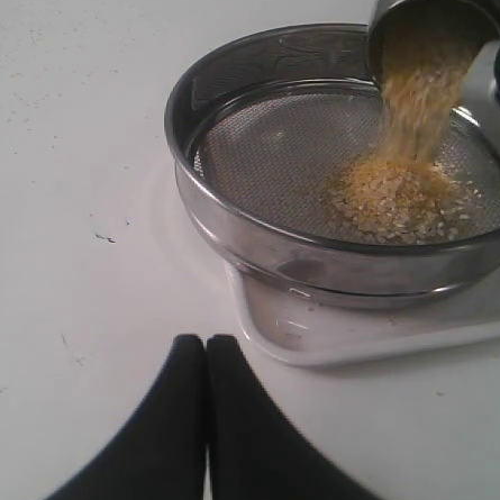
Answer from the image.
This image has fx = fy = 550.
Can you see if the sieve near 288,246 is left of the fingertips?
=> No
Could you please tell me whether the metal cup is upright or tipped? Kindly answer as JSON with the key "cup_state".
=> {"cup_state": "tipped"}
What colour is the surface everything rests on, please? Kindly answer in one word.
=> White
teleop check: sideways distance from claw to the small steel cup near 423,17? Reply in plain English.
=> Measured sideways from the fingers, the position of the small steel cup near 423,17 is 10.2 centimetres right.
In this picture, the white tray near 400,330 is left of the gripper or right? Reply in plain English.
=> Relative to the gripper, the white tray near 400,330 is on the right.
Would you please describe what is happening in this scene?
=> A metal cup is being tilted so that yellowish, grainy material pours into a round metal sieve. The sieve sits over a white tray on a white surface with a few dark marks. Dark gripper fingers are visible at the bottom of the view.
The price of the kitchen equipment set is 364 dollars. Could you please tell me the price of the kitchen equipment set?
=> The kitchen equipment set costs 364 dollars.
